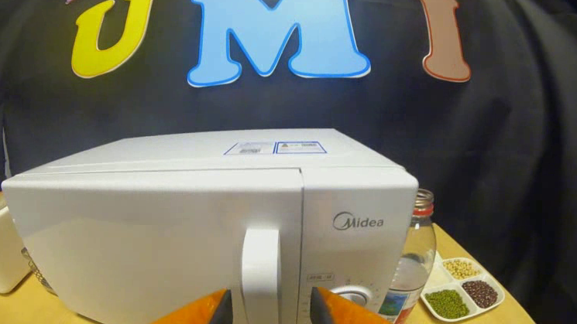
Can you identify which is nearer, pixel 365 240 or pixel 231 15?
pixel 365 240

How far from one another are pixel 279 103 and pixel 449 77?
370 millimetres

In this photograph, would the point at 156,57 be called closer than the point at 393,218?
No

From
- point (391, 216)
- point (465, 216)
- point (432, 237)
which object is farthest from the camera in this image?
point (465, 216)

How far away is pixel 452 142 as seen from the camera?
0.47 metres

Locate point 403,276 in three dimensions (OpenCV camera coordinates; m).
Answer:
(0.099, 0.107, 0.177)

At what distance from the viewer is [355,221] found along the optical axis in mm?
133

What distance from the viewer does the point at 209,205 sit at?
127 mm

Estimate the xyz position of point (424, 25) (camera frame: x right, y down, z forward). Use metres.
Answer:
(0.290, -0.347, 0.410)

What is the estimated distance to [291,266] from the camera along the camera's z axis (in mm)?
141

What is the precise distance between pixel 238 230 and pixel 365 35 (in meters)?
0.48

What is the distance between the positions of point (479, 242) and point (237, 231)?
0.67 meters

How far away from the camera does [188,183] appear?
0.13 metres

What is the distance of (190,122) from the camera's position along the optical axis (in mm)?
490

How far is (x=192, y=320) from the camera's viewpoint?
89mm

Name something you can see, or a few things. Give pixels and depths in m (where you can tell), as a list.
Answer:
- clear bottle [413,263]
- white microwave [161,243]: 0.134 m
- dial [351,294]

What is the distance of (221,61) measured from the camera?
458 mm

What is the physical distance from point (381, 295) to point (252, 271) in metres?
0.11
